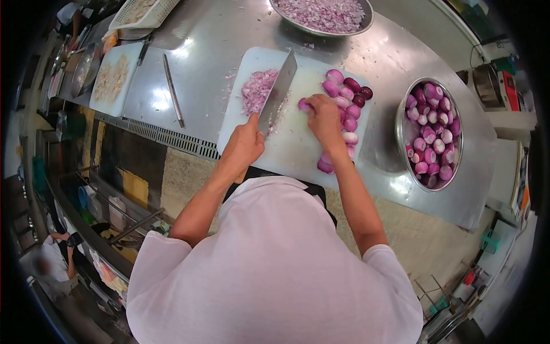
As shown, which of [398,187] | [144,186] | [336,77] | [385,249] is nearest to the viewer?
[385,249]

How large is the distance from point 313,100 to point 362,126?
178 millimetres

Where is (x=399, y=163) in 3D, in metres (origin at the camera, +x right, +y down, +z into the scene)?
(0.423, -0.028, 0.487)

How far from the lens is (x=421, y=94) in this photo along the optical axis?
1.216ft

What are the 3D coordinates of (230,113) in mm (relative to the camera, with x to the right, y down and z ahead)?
(-122, -160, 456)

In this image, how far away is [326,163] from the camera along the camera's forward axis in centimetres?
44.1

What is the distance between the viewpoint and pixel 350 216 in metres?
0.368

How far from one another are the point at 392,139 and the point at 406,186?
0.615ft

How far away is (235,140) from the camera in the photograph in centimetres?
32.9

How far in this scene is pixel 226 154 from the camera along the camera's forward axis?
328 mm

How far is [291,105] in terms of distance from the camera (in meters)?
0.448

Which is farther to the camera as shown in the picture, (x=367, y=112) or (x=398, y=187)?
(x=398, y=187)

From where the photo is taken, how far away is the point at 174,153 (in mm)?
1450

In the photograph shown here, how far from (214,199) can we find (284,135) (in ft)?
0.811

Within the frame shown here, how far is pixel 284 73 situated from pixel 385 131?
1.181ft

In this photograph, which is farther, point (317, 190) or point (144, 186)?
point (144, 186)

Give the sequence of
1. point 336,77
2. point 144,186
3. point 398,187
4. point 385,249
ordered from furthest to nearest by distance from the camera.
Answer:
point 144,186, point 398,187, point 336,77, point 385,249

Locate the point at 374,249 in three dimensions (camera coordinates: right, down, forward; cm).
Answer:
(19.2, 14.9, 27.5)

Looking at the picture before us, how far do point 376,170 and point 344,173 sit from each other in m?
0.218

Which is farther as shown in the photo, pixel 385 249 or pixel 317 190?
pixel 317 190

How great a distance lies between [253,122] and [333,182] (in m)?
0.268

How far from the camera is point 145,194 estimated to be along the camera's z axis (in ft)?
5.085

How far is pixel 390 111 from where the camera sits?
458 mm
